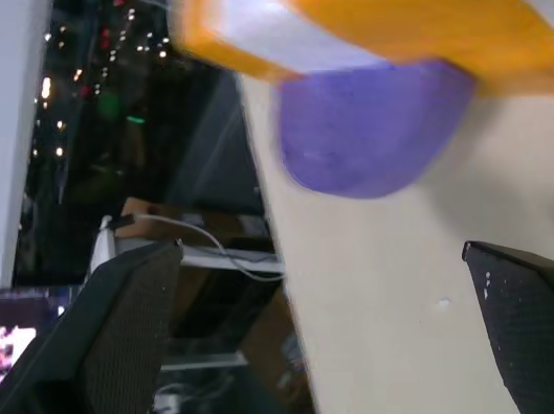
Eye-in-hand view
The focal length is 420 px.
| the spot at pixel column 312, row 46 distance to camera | 6 inches |
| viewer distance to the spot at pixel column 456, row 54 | 5 inches |
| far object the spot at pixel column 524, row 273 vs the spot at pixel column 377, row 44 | the spot at pixel column 377, row 44 |
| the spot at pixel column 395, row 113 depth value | 6 inches |
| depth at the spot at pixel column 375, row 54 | 6 inches |
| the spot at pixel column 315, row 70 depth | 7 inches |
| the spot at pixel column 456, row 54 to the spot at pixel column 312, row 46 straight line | 2 inches |
